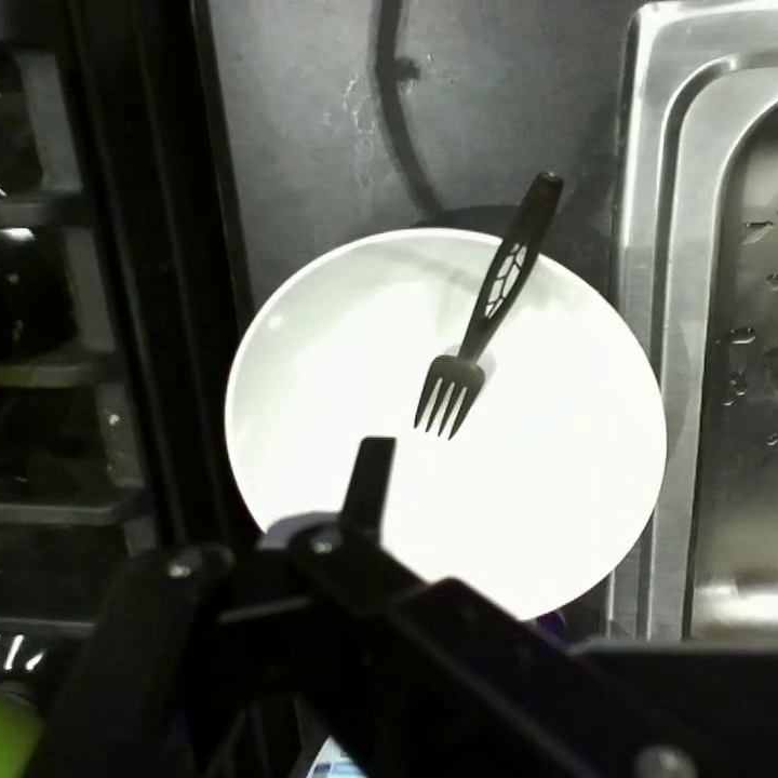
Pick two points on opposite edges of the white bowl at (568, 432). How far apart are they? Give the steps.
Real span ≈ 17.7 cm
Edge pixels: (244, 334), (662, 479)
Span in pixels = sqrt((662 - 244)^2 + (479 - 334)^2) = 442 px
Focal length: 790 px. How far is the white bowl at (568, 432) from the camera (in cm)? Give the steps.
Depth = focal length * real span / span in pixels = 790 * 17.7 / 442 = 31.6 cm
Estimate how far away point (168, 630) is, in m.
0.094
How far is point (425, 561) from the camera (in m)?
0.364
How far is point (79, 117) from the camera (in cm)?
28.1
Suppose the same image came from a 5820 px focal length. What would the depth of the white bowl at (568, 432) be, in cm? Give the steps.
Depth = focal length * real span / span in pixels = 5820 * 17.7 / 442 = 233.1 cm
